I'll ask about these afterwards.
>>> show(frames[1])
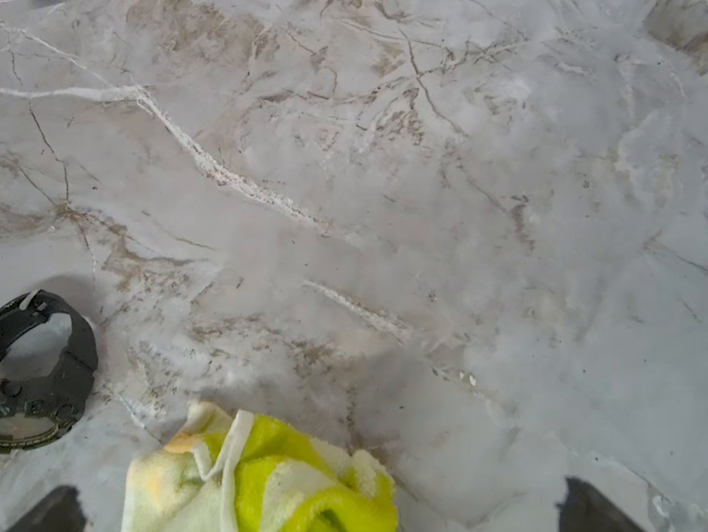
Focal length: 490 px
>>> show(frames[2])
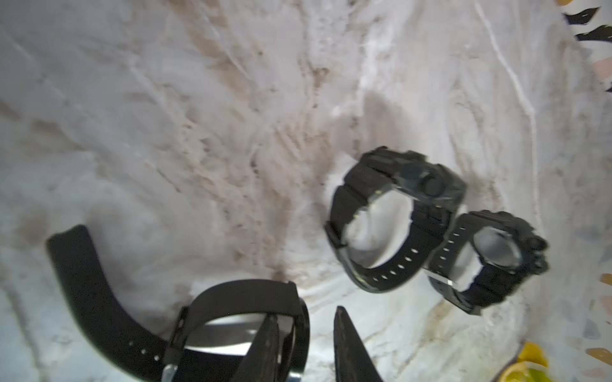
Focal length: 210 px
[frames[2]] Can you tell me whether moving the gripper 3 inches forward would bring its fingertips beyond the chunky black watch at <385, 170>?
yes
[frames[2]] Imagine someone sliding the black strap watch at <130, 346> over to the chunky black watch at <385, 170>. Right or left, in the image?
right
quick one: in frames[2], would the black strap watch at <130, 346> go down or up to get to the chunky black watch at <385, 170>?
up
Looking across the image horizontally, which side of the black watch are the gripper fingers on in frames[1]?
right
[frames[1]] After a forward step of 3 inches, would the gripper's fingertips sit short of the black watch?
yes
